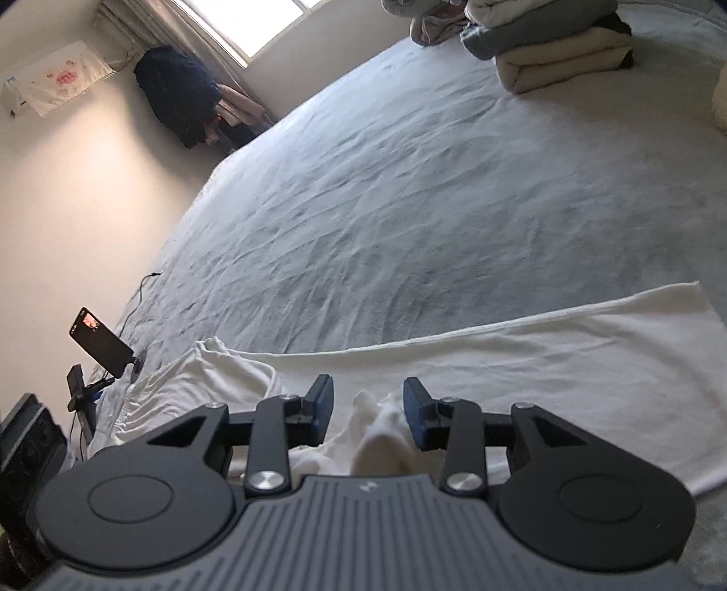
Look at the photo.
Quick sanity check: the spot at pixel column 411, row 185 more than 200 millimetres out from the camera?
Yes.

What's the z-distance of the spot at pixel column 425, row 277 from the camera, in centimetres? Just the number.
24.1

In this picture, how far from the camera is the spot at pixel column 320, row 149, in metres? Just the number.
0.649

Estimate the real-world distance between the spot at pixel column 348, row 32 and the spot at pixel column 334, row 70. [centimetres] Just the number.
34.0

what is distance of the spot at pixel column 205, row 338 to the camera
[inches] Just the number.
17.1

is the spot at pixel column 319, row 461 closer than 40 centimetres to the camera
Yes.

